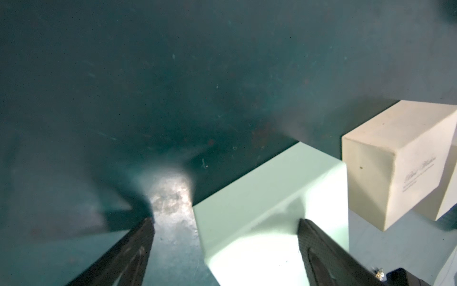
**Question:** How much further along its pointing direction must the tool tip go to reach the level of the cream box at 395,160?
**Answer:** 31 millimeters

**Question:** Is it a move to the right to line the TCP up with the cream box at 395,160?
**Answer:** yes

